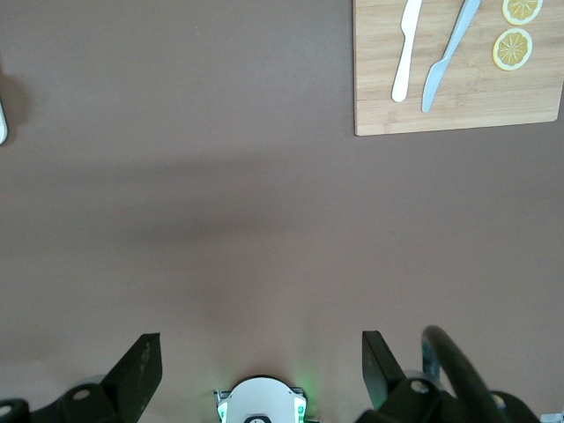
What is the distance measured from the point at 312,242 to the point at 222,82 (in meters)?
0.312

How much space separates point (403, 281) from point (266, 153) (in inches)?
13.94

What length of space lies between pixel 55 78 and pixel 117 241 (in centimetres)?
28.1

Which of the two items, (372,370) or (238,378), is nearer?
(372,370)

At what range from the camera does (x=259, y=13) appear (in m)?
0.509

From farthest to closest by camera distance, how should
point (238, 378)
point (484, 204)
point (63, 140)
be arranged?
point (238, 378) > point (484, 204) > point (63, 140)

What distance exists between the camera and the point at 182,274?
2.094ft

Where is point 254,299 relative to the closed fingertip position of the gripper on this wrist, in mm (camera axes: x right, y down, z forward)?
(-47, 106, 493)

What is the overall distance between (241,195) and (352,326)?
0.345 meters

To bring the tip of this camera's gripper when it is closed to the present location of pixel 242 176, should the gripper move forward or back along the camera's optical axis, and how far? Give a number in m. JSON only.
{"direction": "forward", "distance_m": 0.420}

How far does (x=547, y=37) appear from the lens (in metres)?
0.519

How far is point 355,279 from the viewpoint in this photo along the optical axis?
0.648 metres

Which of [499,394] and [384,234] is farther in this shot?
[384,234]

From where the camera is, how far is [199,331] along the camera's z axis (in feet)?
2.221

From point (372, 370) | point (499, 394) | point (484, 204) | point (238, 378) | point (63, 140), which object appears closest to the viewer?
point (499, 394)

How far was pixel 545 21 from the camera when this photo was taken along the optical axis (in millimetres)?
512

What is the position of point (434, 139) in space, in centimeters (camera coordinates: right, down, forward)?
(25.2, -12.3, 57.0)

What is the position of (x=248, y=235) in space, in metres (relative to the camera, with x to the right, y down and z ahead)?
(-0.063, 0.041, 0.617)

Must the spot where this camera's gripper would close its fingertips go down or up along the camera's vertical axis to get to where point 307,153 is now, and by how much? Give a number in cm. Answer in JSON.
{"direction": "up", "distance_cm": 15.9}

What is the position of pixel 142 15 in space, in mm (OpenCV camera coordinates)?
(-213, -297, 507)

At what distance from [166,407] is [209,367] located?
147mm

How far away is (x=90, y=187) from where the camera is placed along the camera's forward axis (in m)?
0.585

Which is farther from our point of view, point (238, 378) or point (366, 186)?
point (238, 378)

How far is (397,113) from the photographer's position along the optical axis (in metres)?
0.545

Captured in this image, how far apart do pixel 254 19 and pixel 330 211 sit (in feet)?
1.083

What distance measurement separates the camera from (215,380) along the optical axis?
714 millimetres

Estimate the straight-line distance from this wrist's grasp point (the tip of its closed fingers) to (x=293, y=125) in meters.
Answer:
0.445
